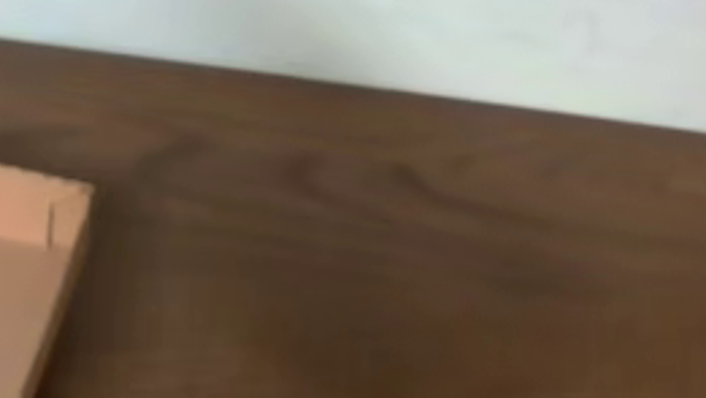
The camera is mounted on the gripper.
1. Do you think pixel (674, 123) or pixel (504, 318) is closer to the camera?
pixel (504, 318)
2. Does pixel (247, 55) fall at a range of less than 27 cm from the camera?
nope
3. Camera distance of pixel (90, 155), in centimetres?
55 cm
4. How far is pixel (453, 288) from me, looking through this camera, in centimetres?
56 cm
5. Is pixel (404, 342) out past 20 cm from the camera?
yep
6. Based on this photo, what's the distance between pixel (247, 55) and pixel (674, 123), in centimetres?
34 cm
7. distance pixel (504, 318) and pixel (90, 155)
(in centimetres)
28 cm
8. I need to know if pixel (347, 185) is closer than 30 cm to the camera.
nope
